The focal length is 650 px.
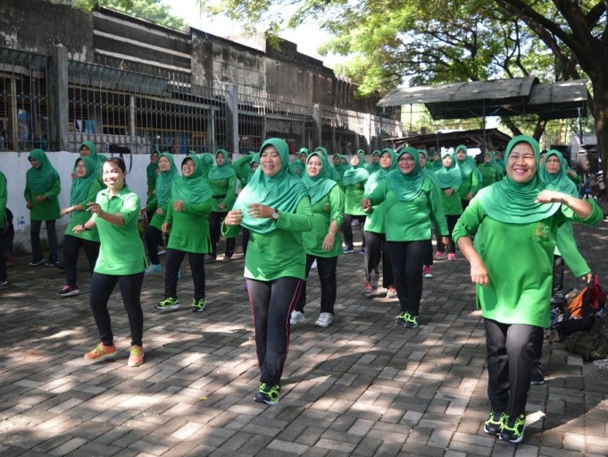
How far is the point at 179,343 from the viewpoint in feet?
19.1

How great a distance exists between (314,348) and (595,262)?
252 inches

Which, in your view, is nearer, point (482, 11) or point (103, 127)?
point (103, 127)

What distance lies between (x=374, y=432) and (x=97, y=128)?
9790 millimetres

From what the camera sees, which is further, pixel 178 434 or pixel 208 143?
pixel 208 143

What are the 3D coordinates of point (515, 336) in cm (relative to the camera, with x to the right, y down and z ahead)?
(121, 62, 372)

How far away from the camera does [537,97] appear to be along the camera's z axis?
17.0m

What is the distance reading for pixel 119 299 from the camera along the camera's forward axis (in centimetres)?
768

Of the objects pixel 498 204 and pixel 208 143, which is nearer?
pixel 498 204

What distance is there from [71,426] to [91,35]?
14.1m

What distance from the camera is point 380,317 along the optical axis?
22.4 ft

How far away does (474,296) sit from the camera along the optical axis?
7844 millimetres

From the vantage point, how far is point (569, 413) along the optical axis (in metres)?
4.19

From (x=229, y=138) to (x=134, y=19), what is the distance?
4.85m

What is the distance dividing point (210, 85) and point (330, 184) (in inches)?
482

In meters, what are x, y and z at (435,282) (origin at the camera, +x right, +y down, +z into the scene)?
(1.76, 0.72, 8.71)

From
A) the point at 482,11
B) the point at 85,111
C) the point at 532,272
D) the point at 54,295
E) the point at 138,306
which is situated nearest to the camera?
the point at 532,272

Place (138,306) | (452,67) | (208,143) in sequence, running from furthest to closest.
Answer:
(452,67)
(208,143)
(138,306)

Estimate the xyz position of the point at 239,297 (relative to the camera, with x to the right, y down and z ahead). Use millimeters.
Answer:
(-767, 820, 7791)

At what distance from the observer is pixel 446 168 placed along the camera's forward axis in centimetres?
1125

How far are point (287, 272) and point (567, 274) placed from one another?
245 inches

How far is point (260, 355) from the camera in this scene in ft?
15.1

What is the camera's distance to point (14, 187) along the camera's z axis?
423 inches
